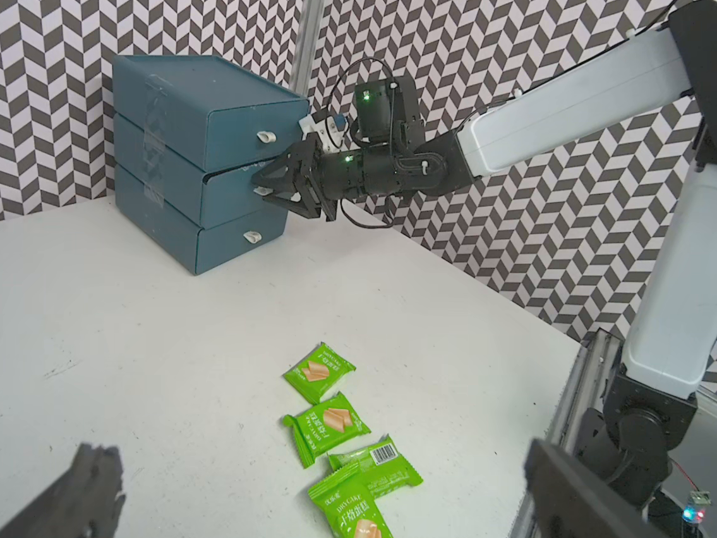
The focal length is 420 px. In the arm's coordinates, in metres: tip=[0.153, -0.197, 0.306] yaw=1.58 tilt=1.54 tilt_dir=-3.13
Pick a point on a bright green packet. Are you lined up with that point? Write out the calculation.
Bright green packet: pixel (326, 426)
Spot straight below the gripper: below the picture
Error right in the picture ≈ 0.088 m
Error up in the picture ≈ 0.224 m
Picture right, in the arm's axes = (cos(yaw), sin(yaw)) = (cos(1.58), sin(1.58)) = (-0.009, 1.000)
Picture up, in the arm's axes = (-sin(yaw), cos(yaw)) = (-1.000, -0.009)
Move = error right × picture right + error up × picture up = 0.088 × (-0.009, 1.000) + 0.224 × (-1.000, -0.009) = (-0.225, 0.086) m
Target = tip + move = (0.153, -0.197) + (-0.225, 0.086) = (-0.072, -0.111) m
Length of the move = √((-0.225)² + 0.086²) = 0.241 m
Lined up (within 0.02 m)? 0.241 ≥ 0.02, so no
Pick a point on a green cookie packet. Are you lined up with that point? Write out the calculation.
Green cookie packet: pixel (323, 368)
Spot straight below the gripper: below the picture
Error right in the picture ≈ 0.088 m
Error up in the picture ≈ 0.295 m
Picture right, in the arm's axes = (cos(yaw), sin(yaw)) = (cos(1.58), sin(1.58)) = (-0.009, 1.000)
Picture up, in the arm's axes = (-sin(yaw), cos(yaw)) = (-1.000, -0.009)
Move = error right × picture right + error up × picture up = 0.088 × (-0.009, 1.000) + 0.295 × (-1.000, -0.009) = (-0.296, 0.085) m
Target = tip + move = (0.153, -0.197) + (-0.296, 0.085) = (-0.143, -0.112) m
Length of the move = √((-0.296)² + 0.085²) = 0.308 m
Lined up (within 0.02 m)? 0.308 ≥ 0.02, so no
